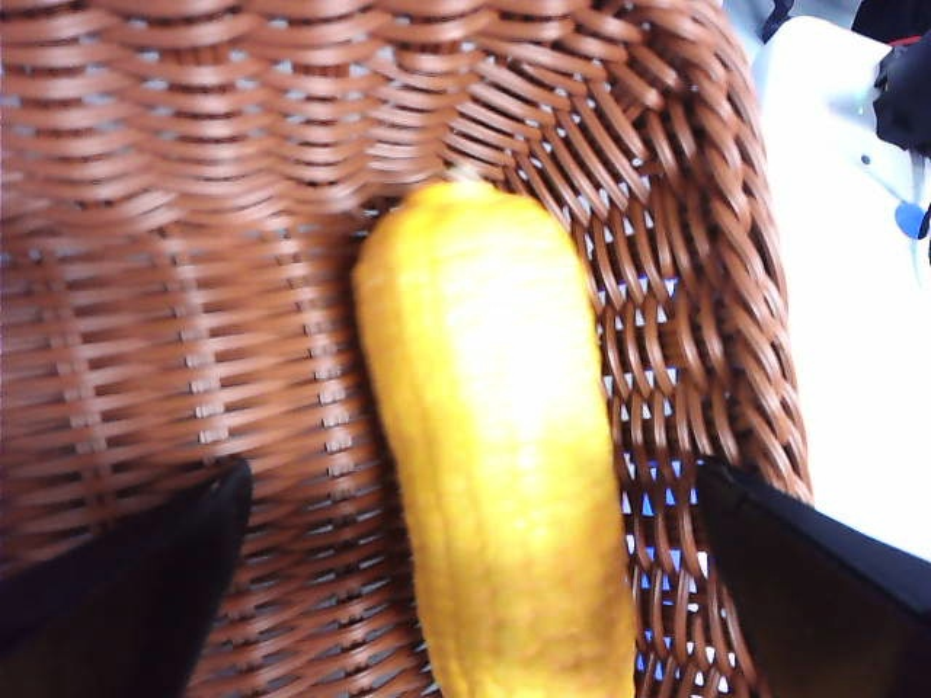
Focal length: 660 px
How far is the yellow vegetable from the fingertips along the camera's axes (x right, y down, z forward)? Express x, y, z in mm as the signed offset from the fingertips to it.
(0, -33, -9)
